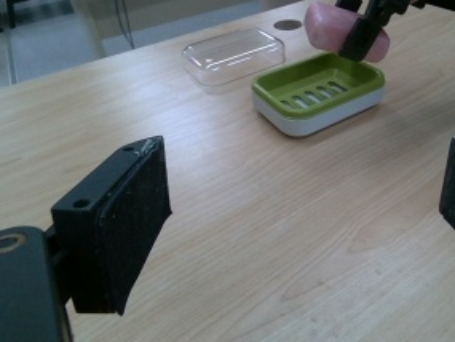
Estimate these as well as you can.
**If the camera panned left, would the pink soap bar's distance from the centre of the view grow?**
yes

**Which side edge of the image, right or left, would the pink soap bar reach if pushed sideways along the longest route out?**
left

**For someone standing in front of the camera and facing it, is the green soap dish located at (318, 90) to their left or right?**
left

